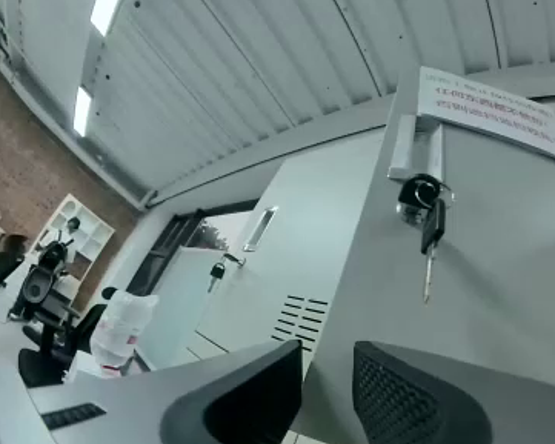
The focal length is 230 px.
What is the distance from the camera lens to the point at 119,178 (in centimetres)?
405.9

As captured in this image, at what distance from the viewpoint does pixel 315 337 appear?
0.24m

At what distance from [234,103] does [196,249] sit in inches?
64.64

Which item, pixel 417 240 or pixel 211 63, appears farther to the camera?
pixel 211 63

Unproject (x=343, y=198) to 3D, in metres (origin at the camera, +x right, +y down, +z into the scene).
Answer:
(0.103, -0.037, 0.355)

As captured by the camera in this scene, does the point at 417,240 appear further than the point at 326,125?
No

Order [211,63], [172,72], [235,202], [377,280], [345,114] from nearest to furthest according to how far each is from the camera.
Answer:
1. [377,280]
2. [345,114]
3. [211,63]
4. [172,72]
5. [235,202]

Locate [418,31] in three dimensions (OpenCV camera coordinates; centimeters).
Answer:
(68.7, -102.8, 87.6)

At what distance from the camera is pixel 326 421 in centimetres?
9.3

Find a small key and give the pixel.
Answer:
[425, 212]

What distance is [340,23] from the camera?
104.8 cm

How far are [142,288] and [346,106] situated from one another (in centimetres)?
346.6

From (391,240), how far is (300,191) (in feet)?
1.11

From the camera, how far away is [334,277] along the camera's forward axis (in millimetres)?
272

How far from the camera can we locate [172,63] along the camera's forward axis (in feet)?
5.87

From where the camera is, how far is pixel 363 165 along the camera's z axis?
378mm

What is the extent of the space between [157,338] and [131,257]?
6.352 ft

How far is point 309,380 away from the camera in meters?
0.10

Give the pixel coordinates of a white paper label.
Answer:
[491,108]
